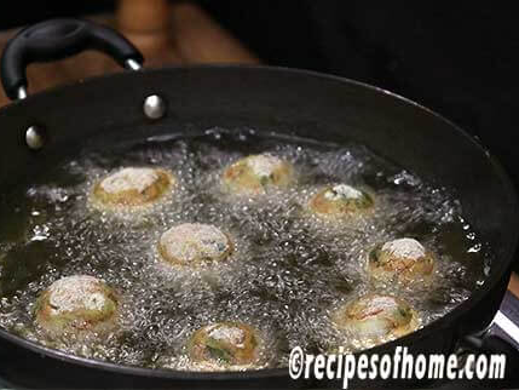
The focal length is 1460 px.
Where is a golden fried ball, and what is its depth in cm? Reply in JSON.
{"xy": [76, 307], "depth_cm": 73.0}
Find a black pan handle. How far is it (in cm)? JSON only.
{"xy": [59, 49], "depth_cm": 86.3}
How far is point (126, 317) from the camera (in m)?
0.740
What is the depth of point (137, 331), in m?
0.733
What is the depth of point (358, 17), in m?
0.988
